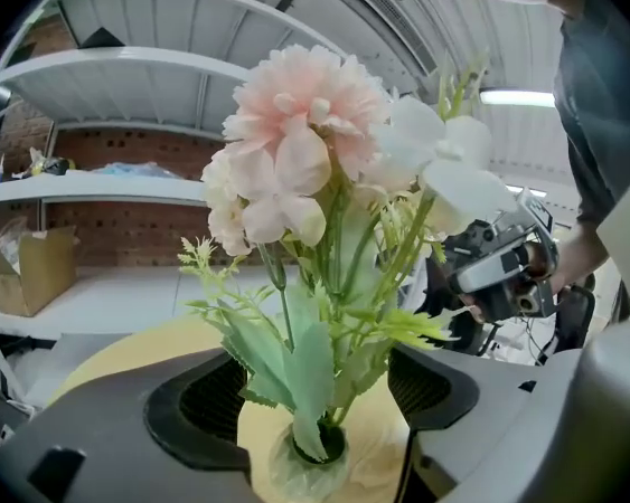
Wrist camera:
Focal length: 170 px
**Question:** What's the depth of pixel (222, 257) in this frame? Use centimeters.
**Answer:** 107.8 cm

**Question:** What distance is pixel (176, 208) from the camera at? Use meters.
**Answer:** 0.844 m

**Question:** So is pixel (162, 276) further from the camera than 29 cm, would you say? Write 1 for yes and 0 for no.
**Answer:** 1

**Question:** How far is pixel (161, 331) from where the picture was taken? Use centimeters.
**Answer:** 25.6 cm

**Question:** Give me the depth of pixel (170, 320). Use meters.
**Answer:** 0.409 m

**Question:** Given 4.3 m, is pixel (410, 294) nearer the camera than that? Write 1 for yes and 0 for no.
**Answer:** 1

